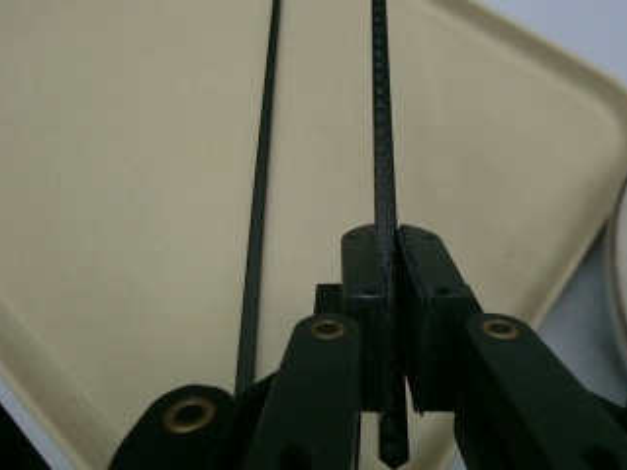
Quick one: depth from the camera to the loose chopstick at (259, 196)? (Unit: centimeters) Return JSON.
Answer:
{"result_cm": 18.5}
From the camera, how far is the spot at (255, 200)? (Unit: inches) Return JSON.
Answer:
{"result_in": 7.3}
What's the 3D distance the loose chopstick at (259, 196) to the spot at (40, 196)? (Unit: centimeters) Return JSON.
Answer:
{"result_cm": 9.3}
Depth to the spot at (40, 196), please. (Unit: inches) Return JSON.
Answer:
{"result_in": 7.5}
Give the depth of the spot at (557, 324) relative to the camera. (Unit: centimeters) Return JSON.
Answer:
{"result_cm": 15.8}
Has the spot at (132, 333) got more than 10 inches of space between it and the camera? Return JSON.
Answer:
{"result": false}
